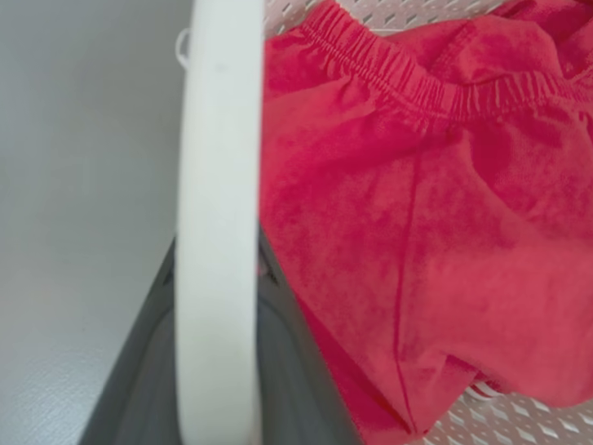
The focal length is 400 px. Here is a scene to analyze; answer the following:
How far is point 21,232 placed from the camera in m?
0.169

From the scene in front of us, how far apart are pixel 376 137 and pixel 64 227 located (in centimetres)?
14.7

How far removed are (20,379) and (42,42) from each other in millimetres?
166

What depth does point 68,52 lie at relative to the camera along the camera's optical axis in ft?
0.569

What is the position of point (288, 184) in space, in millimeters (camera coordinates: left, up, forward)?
(3, 15, 160)

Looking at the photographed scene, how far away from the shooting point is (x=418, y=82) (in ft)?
0.572

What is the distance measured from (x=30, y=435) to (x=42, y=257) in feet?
0.290

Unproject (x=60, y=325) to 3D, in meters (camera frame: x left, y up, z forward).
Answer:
(0.113, -0.051, 0.177)

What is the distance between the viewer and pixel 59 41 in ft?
0.564

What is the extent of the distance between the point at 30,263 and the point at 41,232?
16mm

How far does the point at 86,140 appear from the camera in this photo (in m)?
0.178

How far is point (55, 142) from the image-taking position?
0.567ft

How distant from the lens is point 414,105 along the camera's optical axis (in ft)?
0.574

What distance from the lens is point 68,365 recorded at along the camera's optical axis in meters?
0.178

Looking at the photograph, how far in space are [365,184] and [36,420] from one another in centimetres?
18.9

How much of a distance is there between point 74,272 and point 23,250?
0.027 meters

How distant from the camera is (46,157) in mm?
172

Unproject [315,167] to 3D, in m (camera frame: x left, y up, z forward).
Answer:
(-0.007, 0.022, 0.163)
